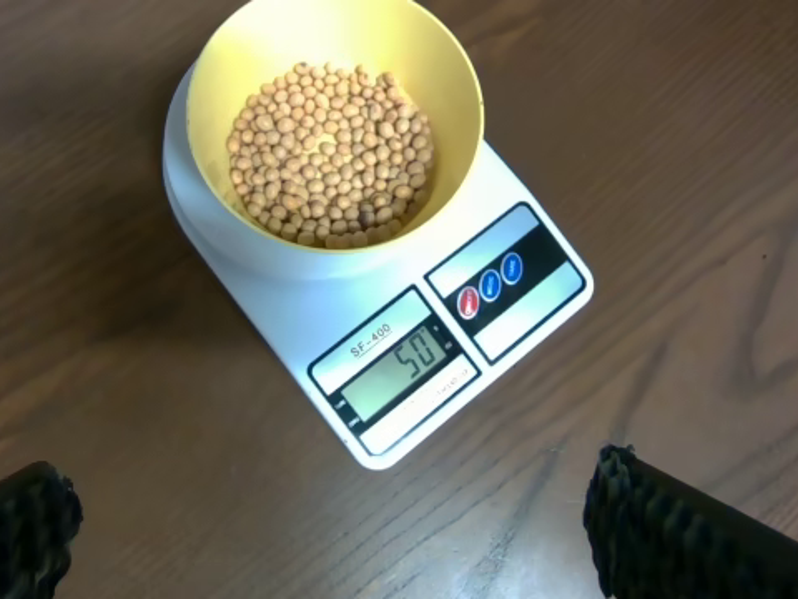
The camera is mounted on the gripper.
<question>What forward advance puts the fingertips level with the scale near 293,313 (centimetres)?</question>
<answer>I'd say 16.0 cm.</answer>
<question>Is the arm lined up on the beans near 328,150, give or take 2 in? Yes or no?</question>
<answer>Yes</answer>
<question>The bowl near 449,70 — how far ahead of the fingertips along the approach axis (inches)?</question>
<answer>Estimated 7.1 in.</answer>
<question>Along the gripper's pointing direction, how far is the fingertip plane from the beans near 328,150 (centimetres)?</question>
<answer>Close to 18.6 cm.</answer>
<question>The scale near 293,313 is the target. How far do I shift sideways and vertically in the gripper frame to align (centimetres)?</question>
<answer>The gripper should go 1.8 cm to the left and 4.8 cm down.</answer>
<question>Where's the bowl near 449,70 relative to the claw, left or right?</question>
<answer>Right, as far as I can tell.</answer>
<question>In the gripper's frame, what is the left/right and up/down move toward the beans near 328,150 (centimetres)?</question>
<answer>In the tool frame, pointing the fingers straight at the beans near 328,150 calls for a shift of 0.2 cm to the left and 2.4 cm up.</answer>
